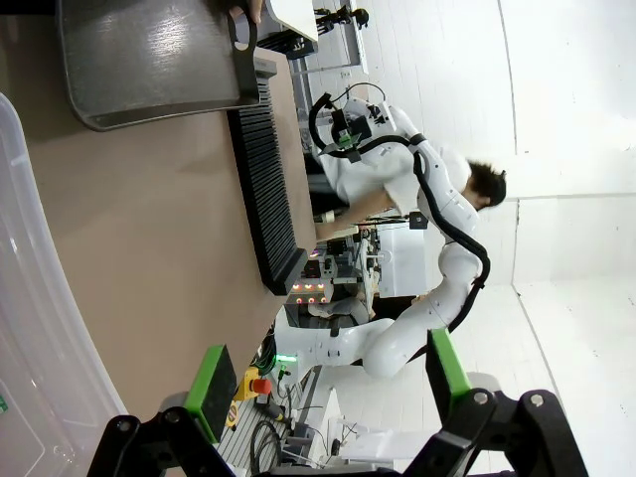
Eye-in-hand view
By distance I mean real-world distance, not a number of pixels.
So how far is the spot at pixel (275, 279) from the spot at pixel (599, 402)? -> 3.49 metres
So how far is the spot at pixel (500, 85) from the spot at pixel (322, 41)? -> 2.15 metres
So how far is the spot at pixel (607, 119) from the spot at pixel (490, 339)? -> 3.23 metres
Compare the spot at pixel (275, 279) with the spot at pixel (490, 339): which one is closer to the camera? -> the spot at pixel (275, 279)
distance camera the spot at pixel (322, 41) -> 3.65 metres
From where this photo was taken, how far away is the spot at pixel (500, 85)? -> 3.62 metres
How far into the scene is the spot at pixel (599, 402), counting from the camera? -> 2.39 metres
